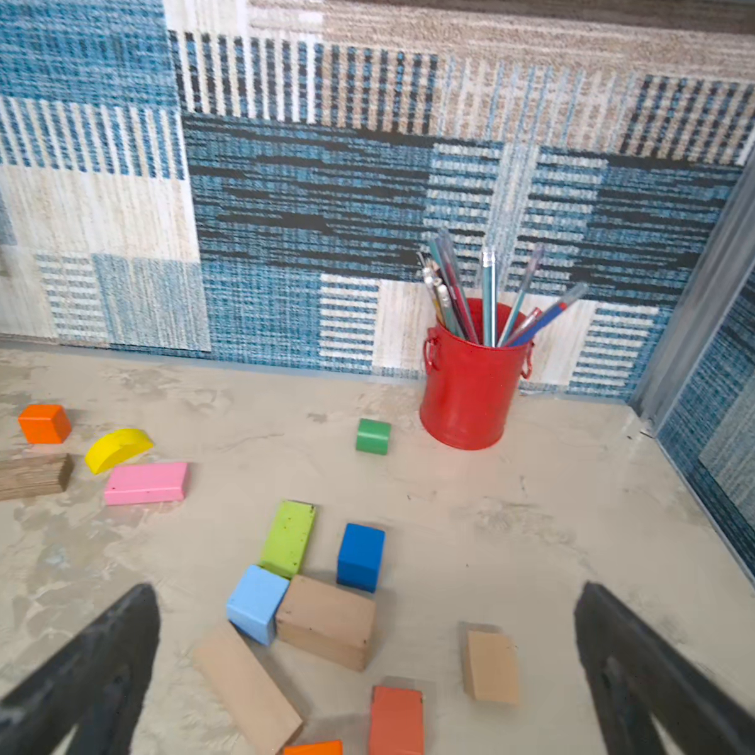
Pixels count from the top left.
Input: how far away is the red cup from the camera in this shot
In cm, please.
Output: approximately 38.7 cm
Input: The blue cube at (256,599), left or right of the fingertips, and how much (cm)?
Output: 7.3 cm to the left
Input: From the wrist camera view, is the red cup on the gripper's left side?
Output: nope
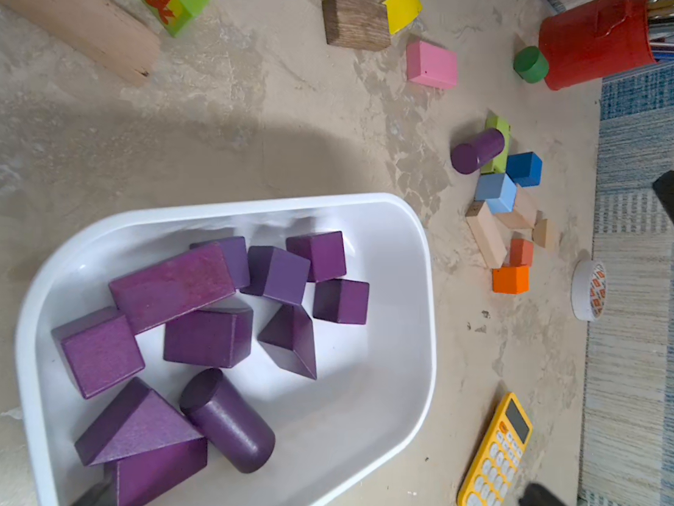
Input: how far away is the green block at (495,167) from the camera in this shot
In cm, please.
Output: approximately 43.5 cm
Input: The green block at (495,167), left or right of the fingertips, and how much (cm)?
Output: 18.7 cm to the right
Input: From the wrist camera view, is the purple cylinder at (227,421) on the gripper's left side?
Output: yep
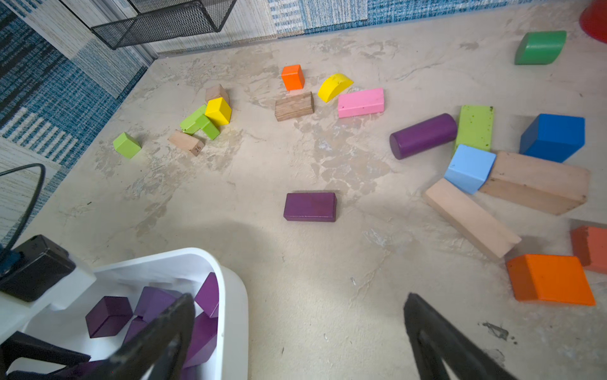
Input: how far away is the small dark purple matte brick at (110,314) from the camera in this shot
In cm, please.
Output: approximately 24.4 cm
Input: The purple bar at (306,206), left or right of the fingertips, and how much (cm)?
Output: 0.6 cm to the right
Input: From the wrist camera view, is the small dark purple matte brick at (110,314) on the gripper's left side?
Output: yep
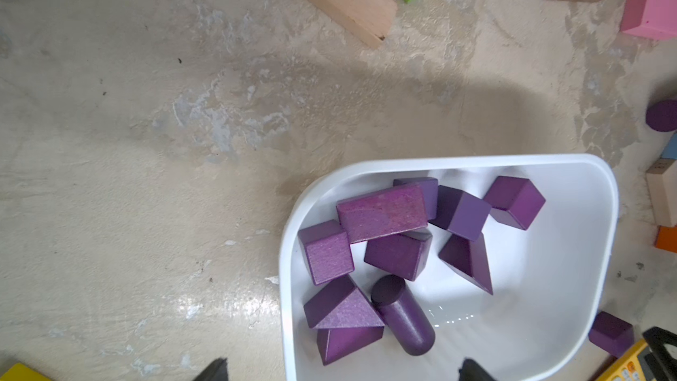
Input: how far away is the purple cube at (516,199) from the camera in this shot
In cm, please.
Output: approximately 20.8 cm
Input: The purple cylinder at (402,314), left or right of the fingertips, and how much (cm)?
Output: 4.3 cm to the right
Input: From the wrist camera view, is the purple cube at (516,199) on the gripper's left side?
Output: nope
